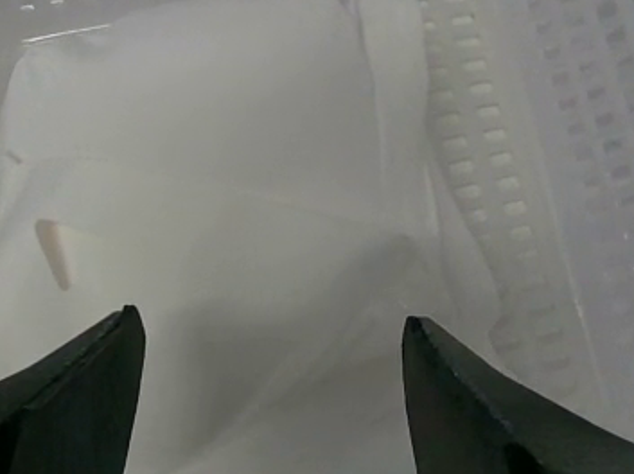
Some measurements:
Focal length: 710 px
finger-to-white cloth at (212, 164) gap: 2.3 inches
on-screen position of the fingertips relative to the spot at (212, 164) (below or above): below
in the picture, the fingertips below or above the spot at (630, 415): above
